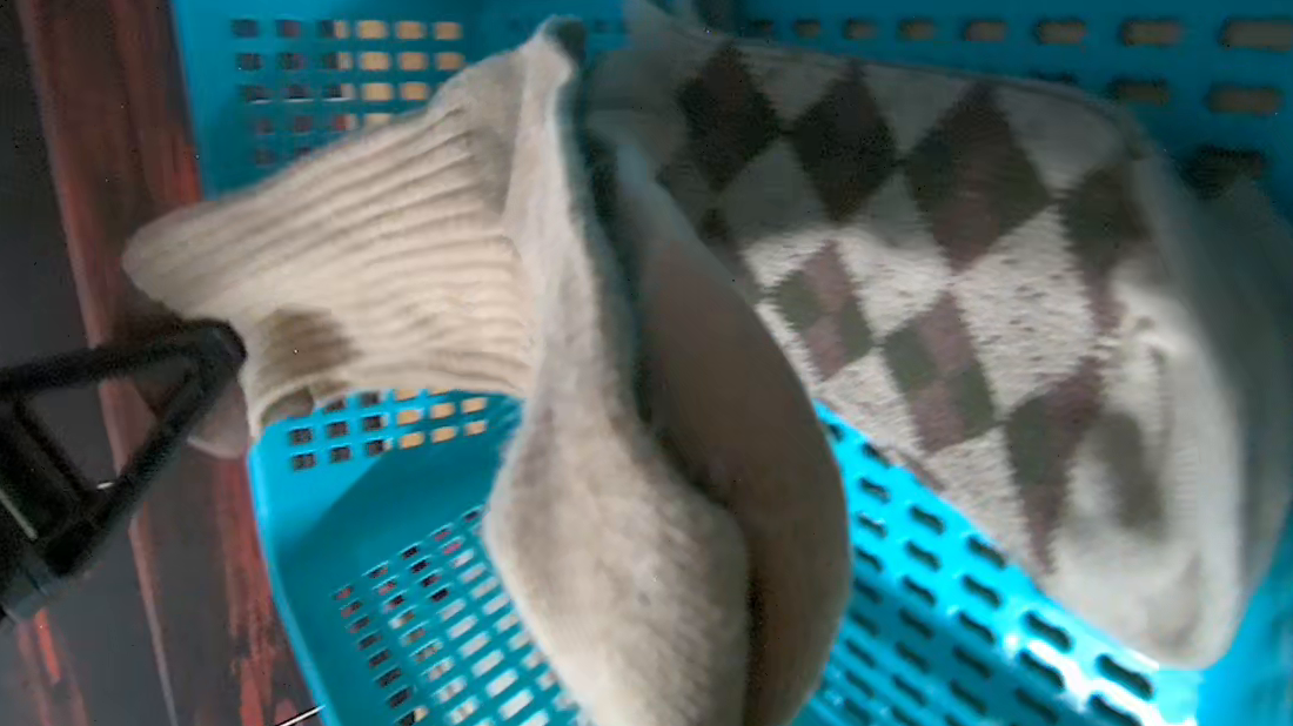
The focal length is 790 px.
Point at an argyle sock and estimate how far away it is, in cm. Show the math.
Location: (945, 244)
Opposite edges: (744, 41), (1291, 508)
Apparent size = √((1291 - 744)² + (508 - 41)²) = 719 px
Physical size ≈ 12.0 cm
Depth = focal length × physical size / apparent size = 790 × 12.0 / 719 = 13.2 cm
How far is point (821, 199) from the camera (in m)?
0.161
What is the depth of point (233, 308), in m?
0.245
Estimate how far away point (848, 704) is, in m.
0.207
